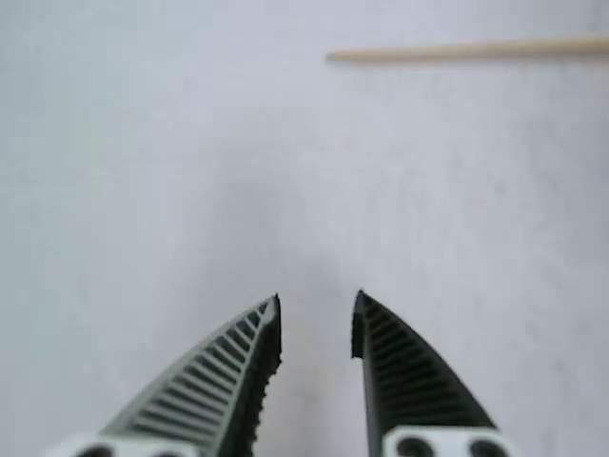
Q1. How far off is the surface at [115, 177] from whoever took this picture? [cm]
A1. 26.8

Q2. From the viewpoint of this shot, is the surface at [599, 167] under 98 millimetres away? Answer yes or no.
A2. No.

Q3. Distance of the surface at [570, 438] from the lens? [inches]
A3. 6.7

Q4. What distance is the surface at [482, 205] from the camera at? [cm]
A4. 19.9

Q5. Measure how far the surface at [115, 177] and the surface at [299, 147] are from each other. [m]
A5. 0.119

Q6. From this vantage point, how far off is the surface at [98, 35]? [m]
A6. 0.291

